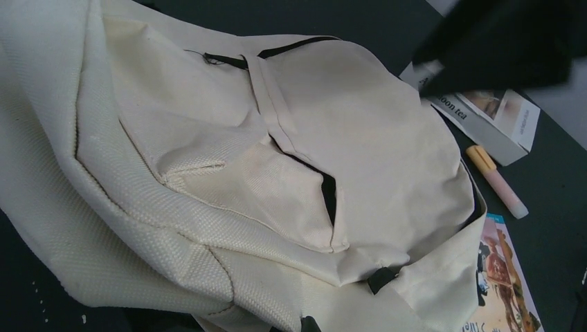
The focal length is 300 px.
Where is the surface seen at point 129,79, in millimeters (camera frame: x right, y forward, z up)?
(-115, 206, 61)

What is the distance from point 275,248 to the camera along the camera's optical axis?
0.466ft

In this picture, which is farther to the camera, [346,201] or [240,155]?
[346,201]

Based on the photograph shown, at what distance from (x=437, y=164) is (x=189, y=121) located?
25.2 cm

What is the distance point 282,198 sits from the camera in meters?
0.22

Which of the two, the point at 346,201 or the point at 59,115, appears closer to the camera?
the point at 59,115

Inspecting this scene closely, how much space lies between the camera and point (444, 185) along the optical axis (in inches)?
12.06

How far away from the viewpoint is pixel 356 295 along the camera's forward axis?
0.18 metres

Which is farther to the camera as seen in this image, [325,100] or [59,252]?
[325,100]

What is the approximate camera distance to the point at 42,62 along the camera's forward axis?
120 mm

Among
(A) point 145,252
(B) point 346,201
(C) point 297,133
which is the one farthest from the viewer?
(C) point 297,133

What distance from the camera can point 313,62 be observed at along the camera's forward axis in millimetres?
362

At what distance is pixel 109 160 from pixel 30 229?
0.121ft

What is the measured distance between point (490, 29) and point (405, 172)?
0.559ft

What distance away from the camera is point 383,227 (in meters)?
0.27

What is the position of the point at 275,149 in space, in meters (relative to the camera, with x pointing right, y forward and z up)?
(-0.020, 0.285, 0.018)

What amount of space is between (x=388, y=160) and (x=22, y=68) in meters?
0.28

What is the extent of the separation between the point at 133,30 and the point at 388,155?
254mm

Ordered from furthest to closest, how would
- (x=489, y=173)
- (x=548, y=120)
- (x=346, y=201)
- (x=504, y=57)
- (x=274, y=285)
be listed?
(x=548, y=120), (x=489, y=173), (x=346, y=201), (x=504, y=57), (x=274, y=285)

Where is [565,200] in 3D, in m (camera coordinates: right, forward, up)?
(0.435, 0.480, -0.051)

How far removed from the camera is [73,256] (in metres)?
0.10

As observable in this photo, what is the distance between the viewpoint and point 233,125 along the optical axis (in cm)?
22.5

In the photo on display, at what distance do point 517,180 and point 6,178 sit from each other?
1.865 feet
